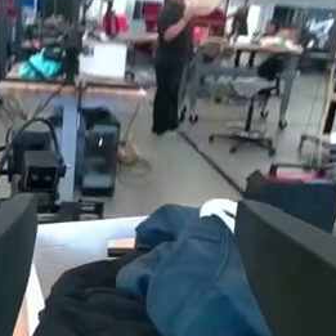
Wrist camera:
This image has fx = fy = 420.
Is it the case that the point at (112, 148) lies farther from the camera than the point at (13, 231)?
yes
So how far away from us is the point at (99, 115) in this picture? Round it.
9 feet
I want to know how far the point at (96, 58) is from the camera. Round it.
8 feet
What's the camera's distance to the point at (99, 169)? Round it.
9 feet
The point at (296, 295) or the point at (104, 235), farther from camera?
the point at (104, 235)
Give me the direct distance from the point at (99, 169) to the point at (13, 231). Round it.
9 feet
